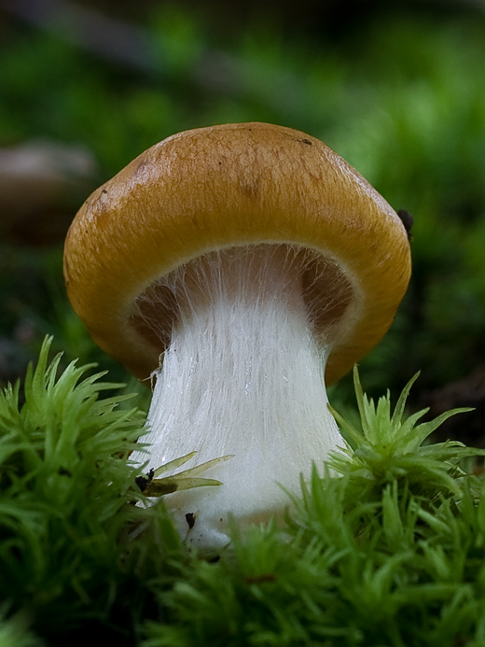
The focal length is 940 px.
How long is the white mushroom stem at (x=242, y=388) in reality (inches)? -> 1.7in
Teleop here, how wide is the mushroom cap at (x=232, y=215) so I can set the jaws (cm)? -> 4.7cm
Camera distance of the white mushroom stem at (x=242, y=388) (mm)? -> 136mm
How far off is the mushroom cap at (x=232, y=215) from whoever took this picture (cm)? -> 12.6cm
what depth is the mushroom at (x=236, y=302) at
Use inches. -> 5.5in
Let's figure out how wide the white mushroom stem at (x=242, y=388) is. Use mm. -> 25mm
